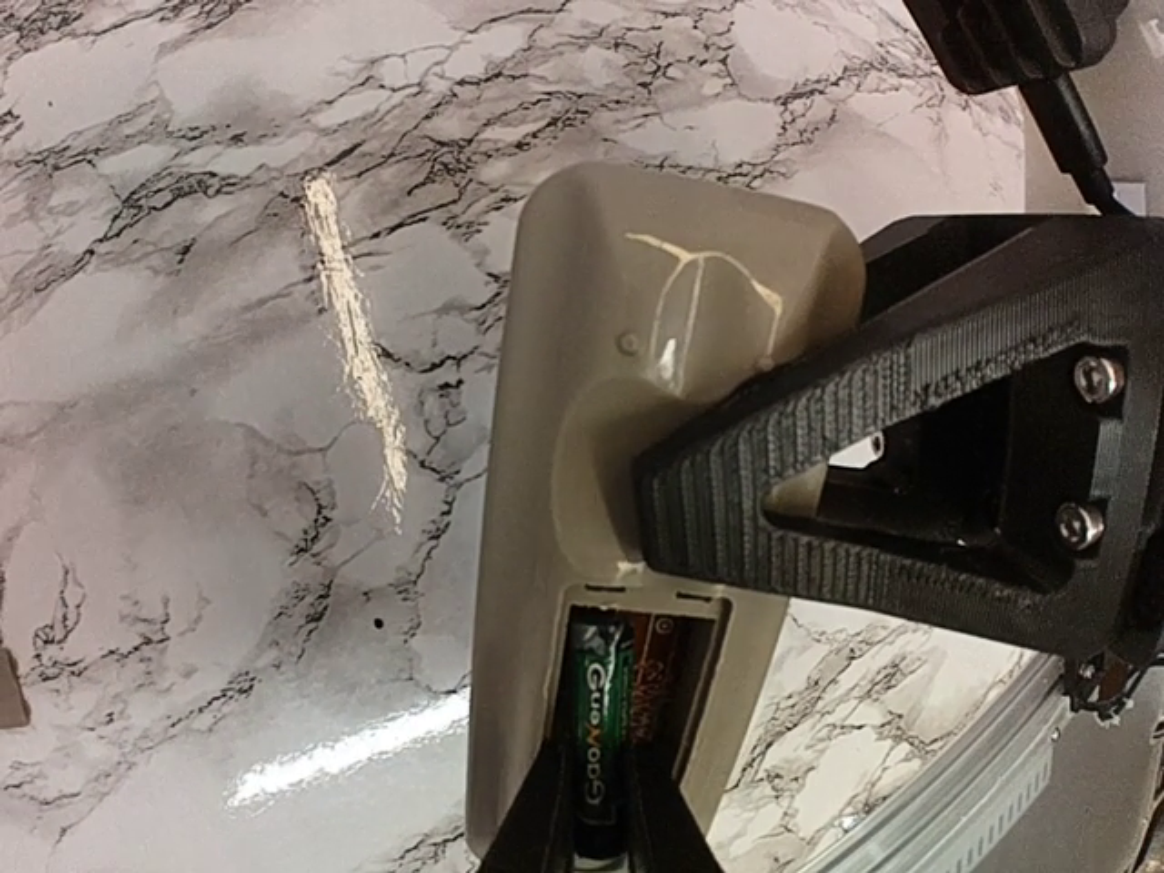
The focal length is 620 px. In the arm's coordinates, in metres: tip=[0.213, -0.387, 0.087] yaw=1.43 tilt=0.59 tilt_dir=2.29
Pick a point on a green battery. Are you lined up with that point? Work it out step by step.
Green battery: at (601, 635)
Where the gripper would land: (599, 768)
Gap right in the image ~ -0.002 m
Gap up in the image ~ 0.025 m
Image right, in the arm's axes = (cos(yaw), sin(yaw)) = (cos(1.43), sin(1.43)) = (0.140, 0.990)
Image up, in the arm's axes = (-sin(yaw), cos(yaw)) = (-0.990, 0.140)
Move = gap right * image right + gap up * image up = -0.002 * (0.140, 0.990) + 0.025 * (-0.990, 0.140) = (-0.025, 0.002) m
Goal = tip + move = (0.213, -0.387) + (-0.025, 0.002) = (0.188, -0.385) m
Distance to move = sqrt((-0.025)**2 + 0.002**2) = 0.025 m
Lined up (within 0.02 m)? 0.025 >= 0.02, so no
